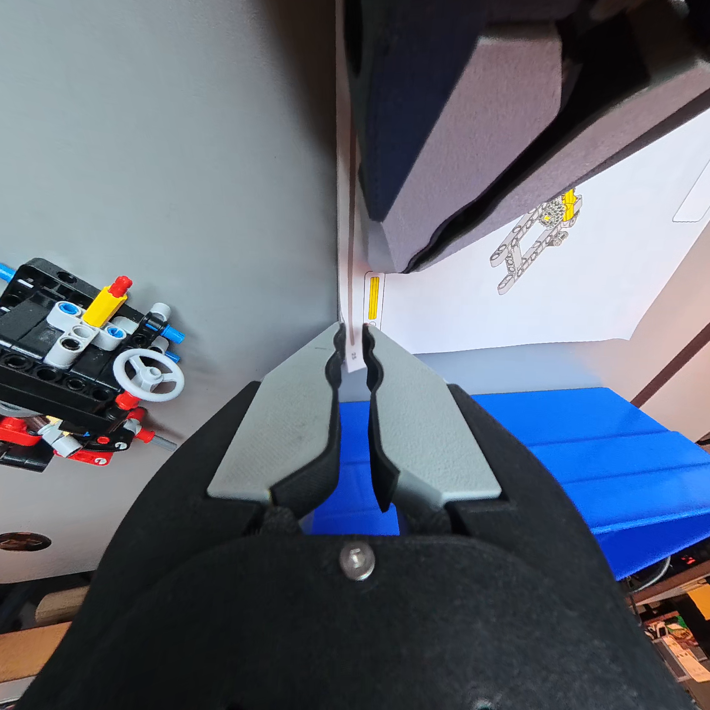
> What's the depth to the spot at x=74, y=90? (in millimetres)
91 millimetres
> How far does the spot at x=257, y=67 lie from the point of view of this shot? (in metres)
0.095 metres
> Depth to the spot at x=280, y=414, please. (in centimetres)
8.3 centimetres
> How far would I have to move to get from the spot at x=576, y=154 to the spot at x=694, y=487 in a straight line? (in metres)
0.210 metres
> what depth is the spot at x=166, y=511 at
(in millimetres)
60 millimetres
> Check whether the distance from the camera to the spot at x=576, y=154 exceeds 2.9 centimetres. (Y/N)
Y
